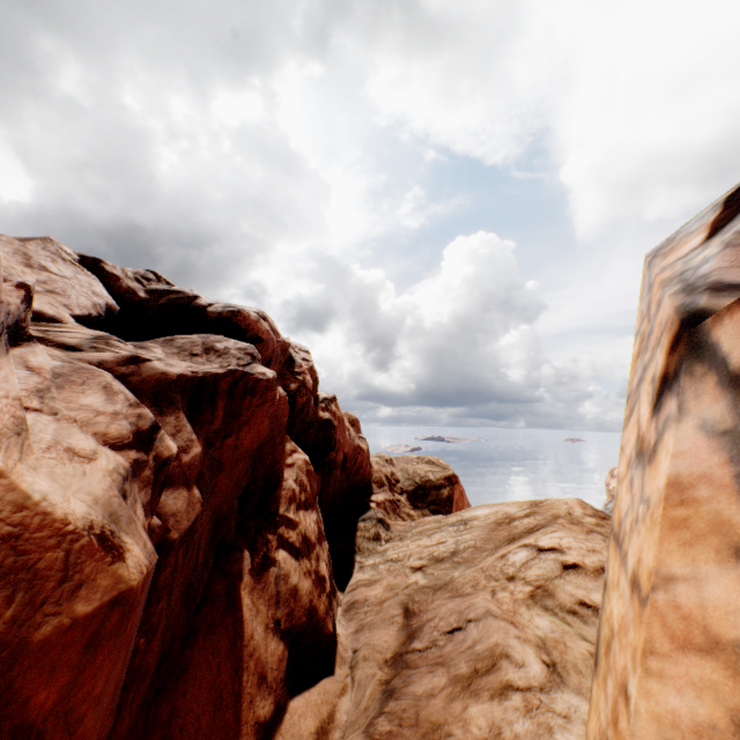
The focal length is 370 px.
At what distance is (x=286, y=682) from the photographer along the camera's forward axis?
770cm

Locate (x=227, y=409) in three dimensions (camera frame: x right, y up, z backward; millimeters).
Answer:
(-3624, -1012, -9391)

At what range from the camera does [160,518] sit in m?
5.43

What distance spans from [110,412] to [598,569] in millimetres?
11517

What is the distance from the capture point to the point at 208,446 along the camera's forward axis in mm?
8430

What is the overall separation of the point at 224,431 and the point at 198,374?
1.68 metres

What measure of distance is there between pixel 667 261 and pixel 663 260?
32 centimetres

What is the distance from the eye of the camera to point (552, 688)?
6066 mm

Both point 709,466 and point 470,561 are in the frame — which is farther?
point 470,561

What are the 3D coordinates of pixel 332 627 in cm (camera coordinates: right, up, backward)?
(-99, -677, -974)

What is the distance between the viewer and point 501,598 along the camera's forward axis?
9133mm

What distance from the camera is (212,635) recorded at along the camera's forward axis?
6691mm

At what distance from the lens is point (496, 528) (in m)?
13.6

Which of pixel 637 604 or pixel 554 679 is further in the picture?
pixel 554 679

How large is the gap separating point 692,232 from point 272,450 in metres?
12.8

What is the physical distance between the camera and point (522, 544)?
11516 millimetres

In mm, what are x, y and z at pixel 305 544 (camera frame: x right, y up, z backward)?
(-1928, -5229, -11117)

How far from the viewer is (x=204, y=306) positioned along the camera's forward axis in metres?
13.0

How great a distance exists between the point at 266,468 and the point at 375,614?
224 inches

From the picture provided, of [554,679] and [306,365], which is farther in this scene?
[306,365]

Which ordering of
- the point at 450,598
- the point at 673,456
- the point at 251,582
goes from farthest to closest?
1. the point at 450,598
2. the point at 251,582
3. the point at 673,456

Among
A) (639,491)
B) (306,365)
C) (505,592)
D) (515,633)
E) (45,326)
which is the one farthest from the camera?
(306,365)

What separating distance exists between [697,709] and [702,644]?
40 centimetres
